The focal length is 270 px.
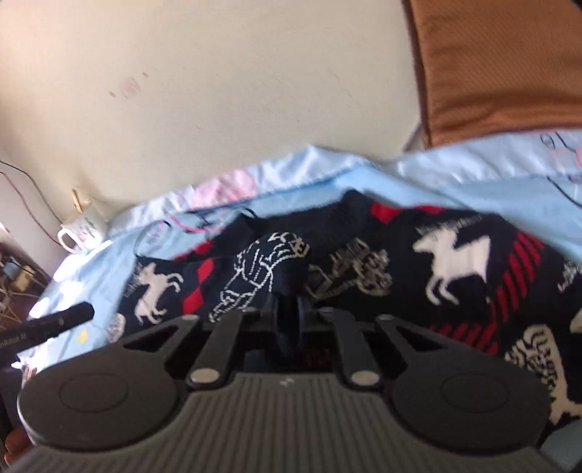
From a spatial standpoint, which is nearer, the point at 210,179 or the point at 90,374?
the point at 90,374

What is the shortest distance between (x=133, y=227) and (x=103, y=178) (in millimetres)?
128

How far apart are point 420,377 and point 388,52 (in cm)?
28.0

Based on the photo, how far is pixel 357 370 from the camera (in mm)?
59

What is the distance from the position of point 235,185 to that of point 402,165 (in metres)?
0.219

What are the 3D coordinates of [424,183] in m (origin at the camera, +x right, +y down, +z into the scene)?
(0.127, -0.053, 0.228)

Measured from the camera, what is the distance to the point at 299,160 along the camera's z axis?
32.2 cm

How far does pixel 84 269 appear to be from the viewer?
1.317 feet

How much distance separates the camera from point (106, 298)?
32.1 centimetres

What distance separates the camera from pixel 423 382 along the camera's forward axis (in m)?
0.051

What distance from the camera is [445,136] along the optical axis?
24.8 cm

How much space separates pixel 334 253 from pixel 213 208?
0.219 meters

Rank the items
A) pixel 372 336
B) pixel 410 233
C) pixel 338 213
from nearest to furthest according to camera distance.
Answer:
pixel 372 336
pixel 410 233
pixel 338 213

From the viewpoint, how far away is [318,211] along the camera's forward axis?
256 millimetres

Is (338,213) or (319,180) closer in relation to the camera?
(338,213)

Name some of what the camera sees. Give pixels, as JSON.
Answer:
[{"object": "sweater", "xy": [418, 262]}]

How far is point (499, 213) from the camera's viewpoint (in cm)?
16.7

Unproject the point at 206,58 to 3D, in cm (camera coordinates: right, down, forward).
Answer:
(-9.4, -20.6, 24.8)
